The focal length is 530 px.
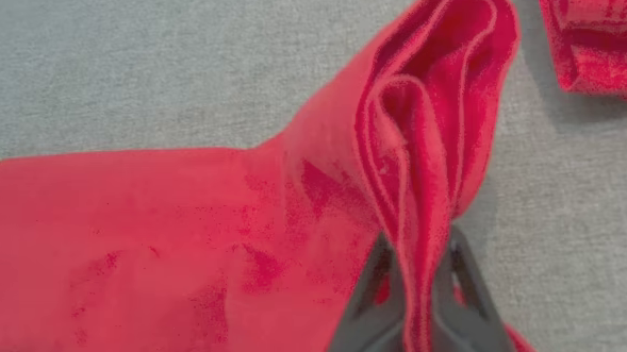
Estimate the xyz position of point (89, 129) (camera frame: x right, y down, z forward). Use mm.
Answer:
(-93, -19, 245)

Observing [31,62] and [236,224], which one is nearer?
[236,224]

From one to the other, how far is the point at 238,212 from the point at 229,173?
0.058 feet

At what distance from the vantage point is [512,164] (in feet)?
0.579

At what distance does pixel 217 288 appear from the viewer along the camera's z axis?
175mm

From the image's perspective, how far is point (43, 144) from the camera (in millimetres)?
249

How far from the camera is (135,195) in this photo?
0.674 ft

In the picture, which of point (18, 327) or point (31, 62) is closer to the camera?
point (18, 327)

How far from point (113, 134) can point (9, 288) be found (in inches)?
2.84

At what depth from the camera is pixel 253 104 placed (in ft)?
0.739

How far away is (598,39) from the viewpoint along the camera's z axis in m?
0.153

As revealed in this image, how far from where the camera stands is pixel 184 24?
0.874 ft

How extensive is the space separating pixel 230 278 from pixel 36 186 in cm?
9.5

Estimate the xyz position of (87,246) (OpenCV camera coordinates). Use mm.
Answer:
(-77, 25, 200)

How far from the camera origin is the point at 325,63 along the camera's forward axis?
22.6 cm

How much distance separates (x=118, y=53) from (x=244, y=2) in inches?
2.47

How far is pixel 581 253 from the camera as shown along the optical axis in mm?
155

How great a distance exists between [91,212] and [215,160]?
48 mm

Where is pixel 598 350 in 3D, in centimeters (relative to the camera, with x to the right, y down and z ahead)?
(8.5, 5.3, 14.1)

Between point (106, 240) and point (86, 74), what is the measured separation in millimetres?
100
